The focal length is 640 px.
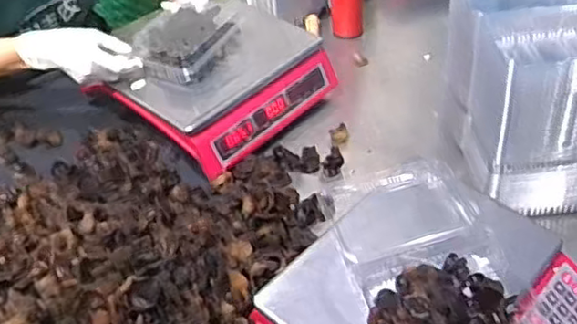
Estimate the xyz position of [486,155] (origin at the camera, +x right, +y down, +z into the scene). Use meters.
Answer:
(0.265, -0.008, 0.839)

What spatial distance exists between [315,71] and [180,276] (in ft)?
1.471

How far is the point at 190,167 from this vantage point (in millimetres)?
1009

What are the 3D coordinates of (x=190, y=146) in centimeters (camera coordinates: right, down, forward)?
(-14.0, -2.3, 95.5)

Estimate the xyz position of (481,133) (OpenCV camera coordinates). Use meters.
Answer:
(0.264, -0.038, 0.853)

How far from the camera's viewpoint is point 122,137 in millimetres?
1077

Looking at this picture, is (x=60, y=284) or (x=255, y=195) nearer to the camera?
(x=60, y=284)

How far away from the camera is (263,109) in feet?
3.358

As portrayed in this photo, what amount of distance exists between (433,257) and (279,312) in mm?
182

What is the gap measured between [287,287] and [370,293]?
3.62 inches

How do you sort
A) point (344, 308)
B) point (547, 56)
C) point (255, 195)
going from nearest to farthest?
point (344, 308) < point (547, 56) < point (255, 195)

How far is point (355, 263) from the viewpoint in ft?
2.341

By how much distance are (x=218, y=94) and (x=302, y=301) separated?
0.447 meters

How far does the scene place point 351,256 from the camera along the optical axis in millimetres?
721

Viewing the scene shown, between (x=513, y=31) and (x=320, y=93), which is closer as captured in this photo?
(x=513, y=31)

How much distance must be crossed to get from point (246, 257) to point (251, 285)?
37 millimetres

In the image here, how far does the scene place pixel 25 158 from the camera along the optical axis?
42.05 inches

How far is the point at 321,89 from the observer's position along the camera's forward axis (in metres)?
1.094

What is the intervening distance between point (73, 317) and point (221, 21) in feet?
1.763

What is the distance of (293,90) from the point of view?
1.055 m

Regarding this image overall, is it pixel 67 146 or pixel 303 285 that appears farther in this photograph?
pixel 67 146

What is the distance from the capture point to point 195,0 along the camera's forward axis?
1119 millimetres

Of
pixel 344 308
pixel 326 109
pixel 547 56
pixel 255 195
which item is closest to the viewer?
pixel 344 308
